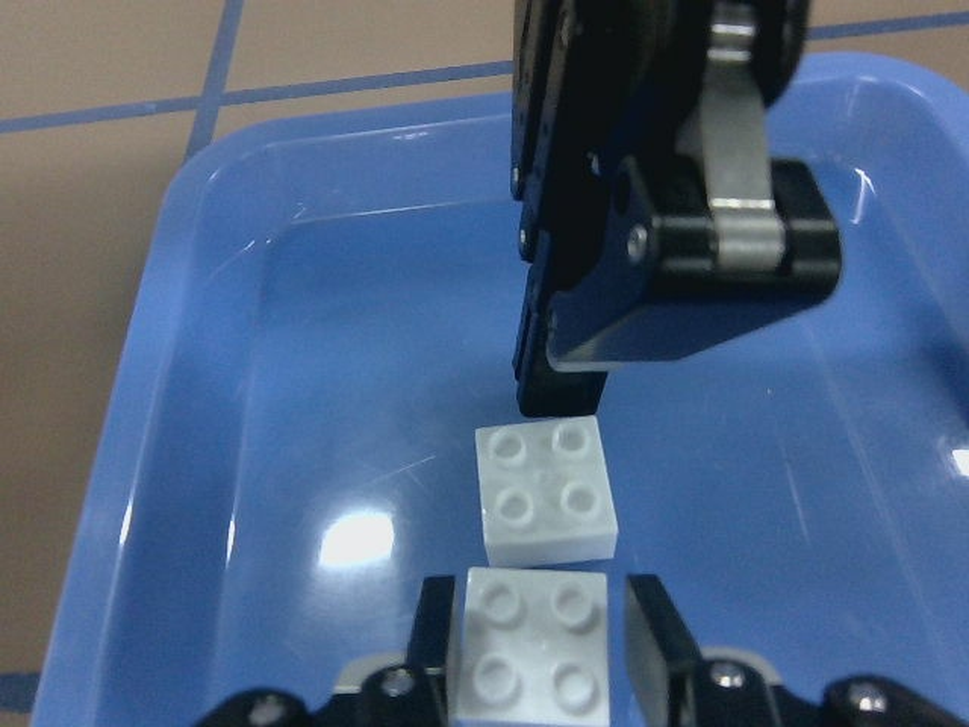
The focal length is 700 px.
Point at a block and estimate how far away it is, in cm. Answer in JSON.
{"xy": [542, 477], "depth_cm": 17.4}
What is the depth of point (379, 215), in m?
0.26
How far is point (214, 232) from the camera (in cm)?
23.4
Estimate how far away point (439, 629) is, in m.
0.13
